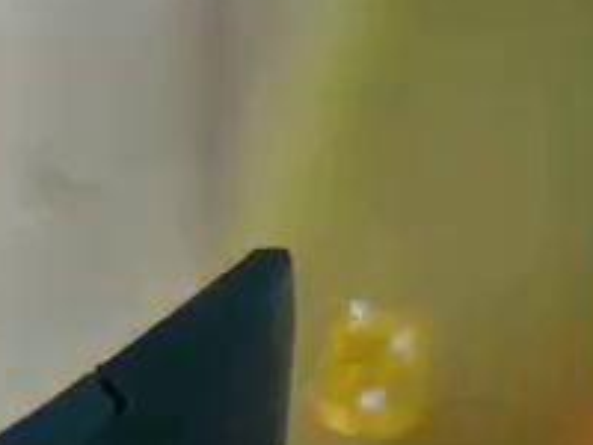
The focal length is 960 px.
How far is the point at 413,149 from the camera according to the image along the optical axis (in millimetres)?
226

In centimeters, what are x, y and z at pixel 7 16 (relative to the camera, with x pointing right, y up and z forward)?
(-7.0, 5.0, 23.9)

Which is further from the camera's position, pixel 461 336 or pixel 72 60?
pixel 72 60

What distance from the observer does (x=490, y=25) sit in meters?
0.23

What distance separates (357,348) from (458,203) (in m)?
0.04

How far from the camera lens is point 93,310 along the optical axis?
221 mm

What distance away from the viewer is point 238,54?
0.23 metres

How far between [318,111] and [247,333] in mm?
149

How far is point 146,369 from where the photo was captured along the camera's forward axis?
78 mm

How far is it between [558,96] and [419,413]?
0.08m

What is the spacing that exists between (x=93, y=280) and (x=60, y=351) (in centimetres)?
1.7

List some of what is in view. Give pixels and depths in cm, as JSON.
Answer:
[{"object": "tiny yellow die", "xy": [369, 363], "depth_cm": 21.3}]

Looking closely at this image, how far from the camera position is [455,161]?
0.22 meters

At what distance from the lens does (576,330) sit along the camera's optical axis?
0.698 feet

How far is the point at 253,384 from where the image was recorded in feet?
0.29

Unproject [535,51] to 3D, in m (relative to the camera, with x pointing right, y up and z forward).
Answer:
(0.058, 0.041, 0.229)

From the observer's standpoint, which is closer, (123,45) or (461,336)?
(461,336)
